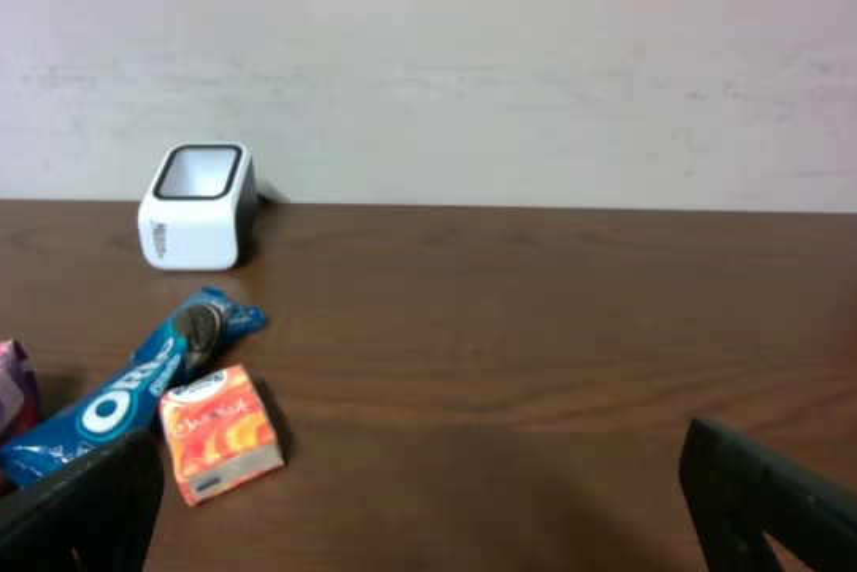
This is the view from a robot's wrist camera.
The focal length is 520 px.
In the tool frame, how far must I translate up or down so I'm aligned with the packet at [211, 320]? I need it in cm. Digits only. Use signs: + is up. -10.1
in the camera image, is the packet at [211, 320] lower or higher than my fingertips higher
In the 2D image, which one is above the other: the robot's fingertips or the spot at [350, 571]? the robot's fingertips
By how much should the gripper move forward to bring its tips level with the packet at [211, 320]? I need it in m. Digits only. 0.243
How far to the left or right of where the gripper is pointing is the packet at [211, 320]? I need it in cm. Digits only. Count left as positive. +14.2
